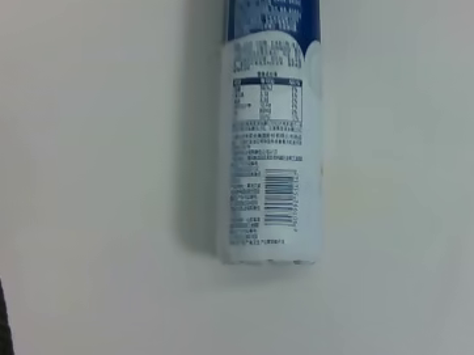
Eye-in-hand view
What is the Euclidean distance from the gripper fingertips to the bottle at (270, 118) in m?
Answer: 0.235 meters.
